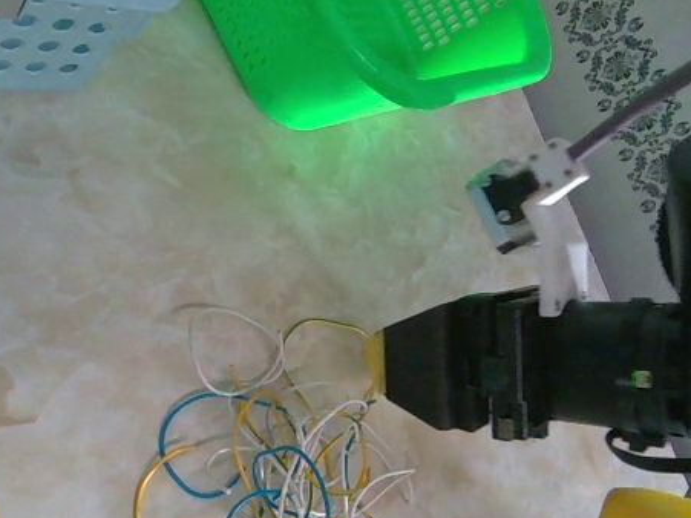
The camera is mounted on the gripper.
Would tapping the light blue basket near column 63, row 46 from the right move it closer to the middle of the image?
no
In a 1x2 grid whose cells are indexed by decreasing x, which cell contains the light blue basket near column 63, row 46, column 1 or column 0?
column 1
